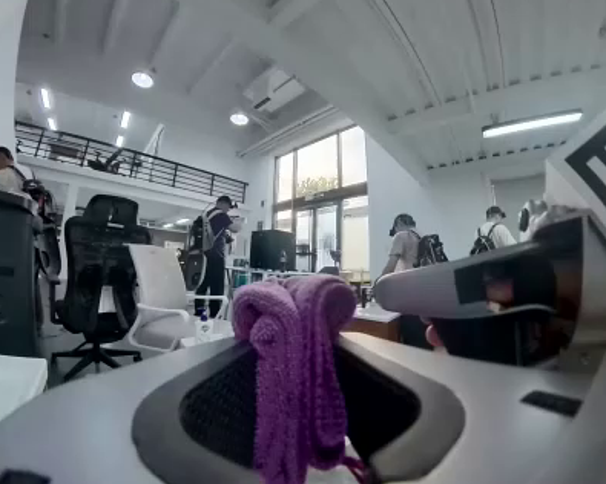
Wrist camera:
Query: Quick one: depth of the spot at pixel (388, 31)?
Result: 1.4 m
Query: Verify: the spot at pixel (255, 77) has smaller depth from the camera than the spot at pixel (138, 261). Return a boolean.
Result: False
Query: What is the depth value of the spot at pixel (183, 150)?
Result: 5.9 m
